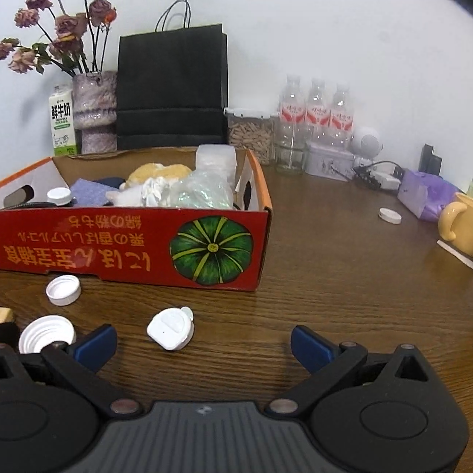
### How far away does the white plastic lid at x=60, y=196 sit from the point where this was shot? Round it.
0.27 metres

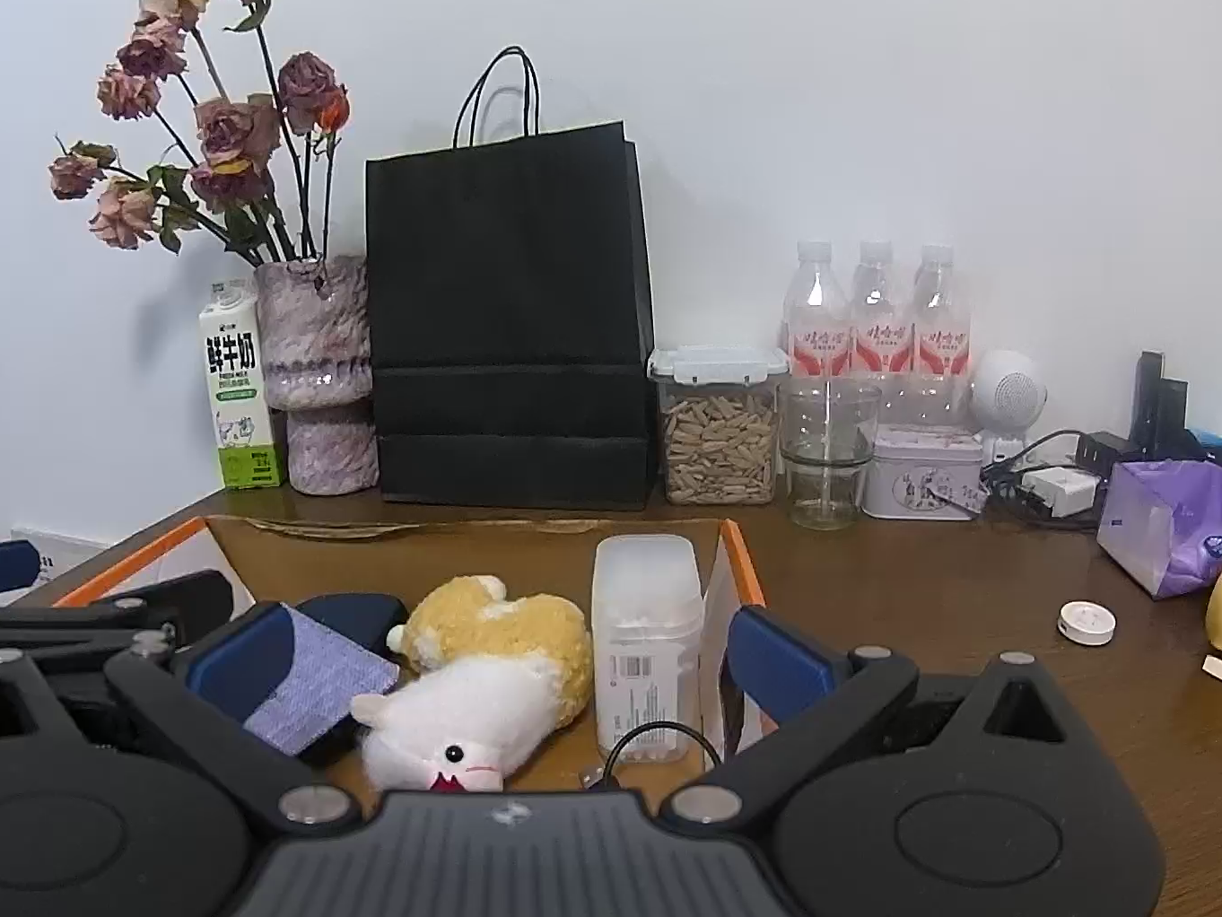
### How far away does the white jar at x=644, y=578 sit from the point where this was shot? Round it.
0.26 metres

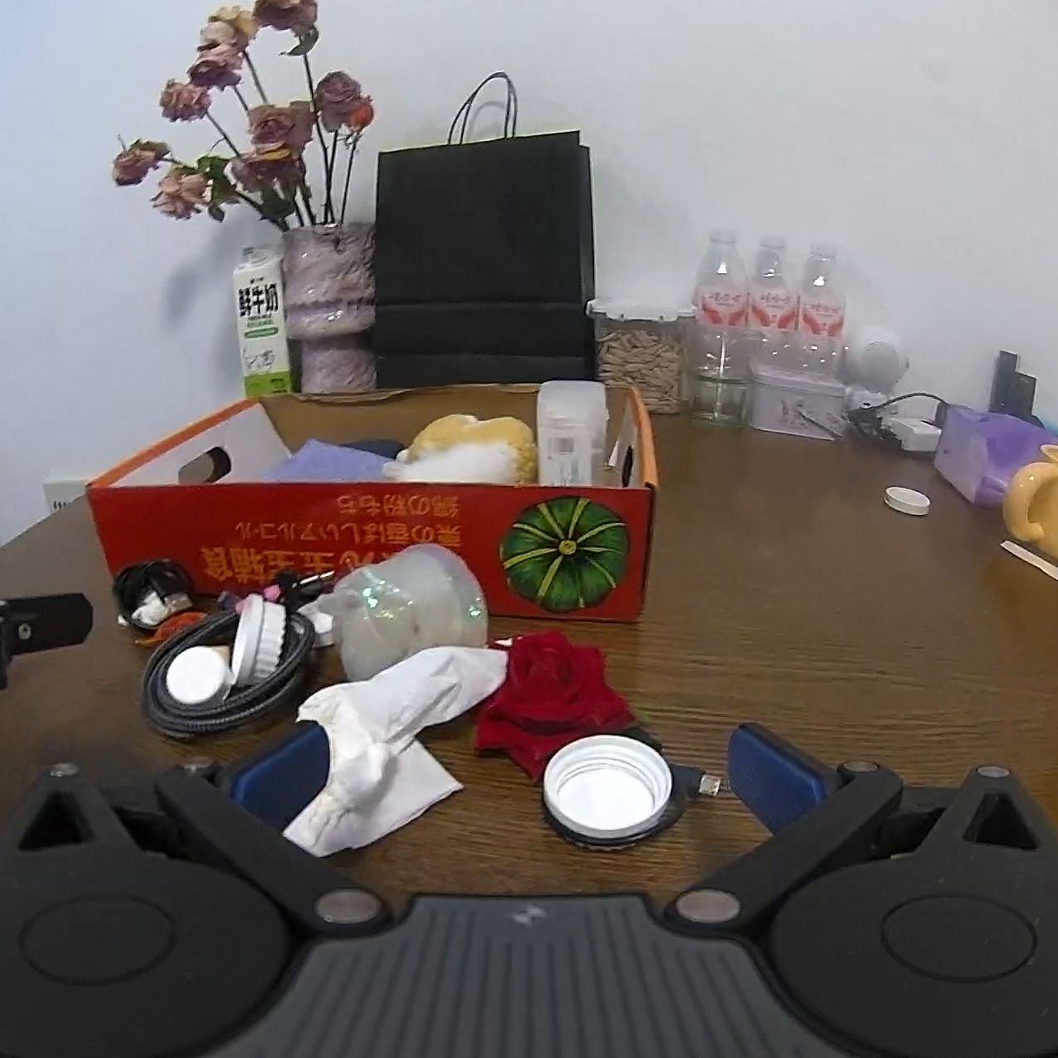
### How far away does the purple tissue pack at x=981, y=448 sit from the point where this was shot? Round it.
0.45 metres

